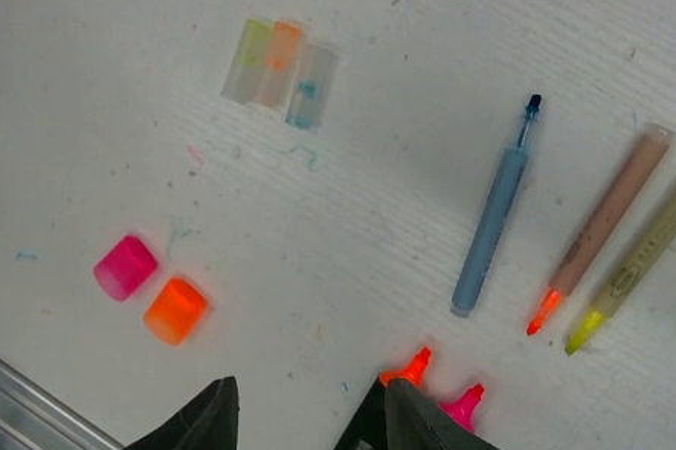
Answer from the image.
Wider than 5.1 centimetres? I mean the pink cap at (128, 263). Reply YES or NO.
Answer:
NO
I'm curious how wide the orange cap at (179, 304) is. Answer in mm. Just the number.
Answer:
26
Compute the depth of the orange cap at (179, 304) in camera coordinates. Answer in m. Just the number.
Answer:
0.332
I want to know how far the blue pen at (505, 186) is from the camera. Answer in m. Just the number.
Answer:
0.265
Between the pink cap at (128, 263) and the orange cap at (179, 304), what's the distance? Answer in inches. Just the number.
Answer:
1.4
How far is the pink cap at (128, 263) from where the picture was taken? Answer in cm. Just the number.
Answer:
33.3
